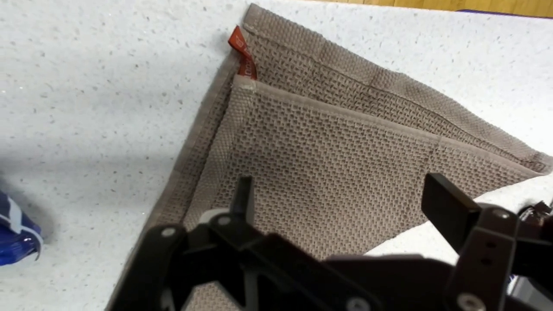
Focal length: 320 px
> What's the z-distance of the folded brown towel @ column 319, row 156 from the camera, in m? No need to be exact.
around 0.27 meters
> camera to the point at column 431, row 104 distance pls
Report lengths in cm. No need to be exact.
around 28 centimeters
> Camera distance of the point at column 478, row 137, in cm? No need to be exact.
around 31 centimeters
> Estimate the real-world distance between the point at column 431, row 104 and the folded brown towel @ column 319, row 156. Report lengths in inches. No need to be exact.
around 4 inches
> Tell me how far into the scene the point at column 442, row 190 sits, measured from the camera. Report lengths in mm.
around 142 millimeters
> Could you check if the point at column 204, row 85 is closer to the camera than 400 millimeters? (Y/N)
Y
